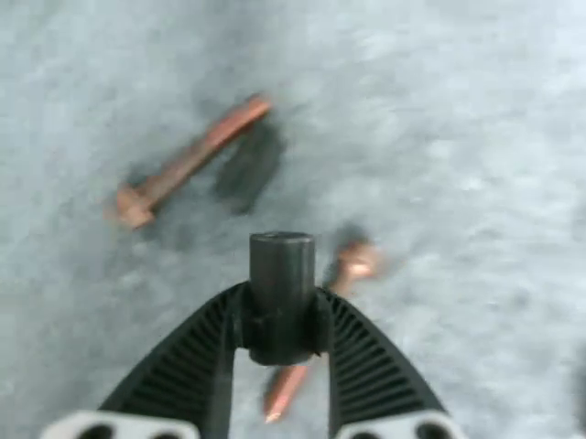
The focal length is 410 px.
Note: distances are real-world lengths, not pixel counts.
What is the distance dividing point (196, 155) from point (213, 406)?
0.109 m

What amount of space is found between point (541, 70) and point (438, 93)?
0.057 metres

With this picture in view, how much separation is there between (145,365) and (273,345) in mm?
38

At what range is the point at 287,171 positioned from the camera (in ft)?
0.580

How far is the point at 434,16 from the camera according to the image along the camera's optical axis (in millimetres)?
202

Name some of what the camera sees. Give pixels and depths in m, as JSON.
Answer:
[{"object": "black sleeve", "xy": [282, 274], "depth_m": 0.116}]

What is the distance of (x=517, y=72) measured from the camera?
0.202m

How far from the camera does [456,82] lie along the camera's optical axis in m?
0.196

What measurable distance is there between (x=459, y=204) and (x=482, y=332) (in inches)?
2.18

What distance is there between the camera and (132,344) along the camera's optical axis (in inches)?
6.16

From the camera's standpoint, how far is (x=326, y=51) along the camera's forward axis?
0.190 meters

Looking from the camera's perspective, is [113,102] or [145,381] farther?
[113,102]

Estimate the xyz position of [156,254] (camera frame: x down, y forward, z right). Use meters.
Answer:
(0.014, 0.163, -0.058)

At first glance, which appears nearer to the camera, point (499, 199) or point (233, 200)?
point (233, 200)

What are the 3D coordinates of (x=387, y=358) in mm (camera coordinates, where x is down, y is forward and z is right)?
(32, 95, 19)

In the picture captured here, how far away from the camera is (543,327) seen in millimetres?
178

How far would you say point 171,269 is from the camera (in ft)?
0.535
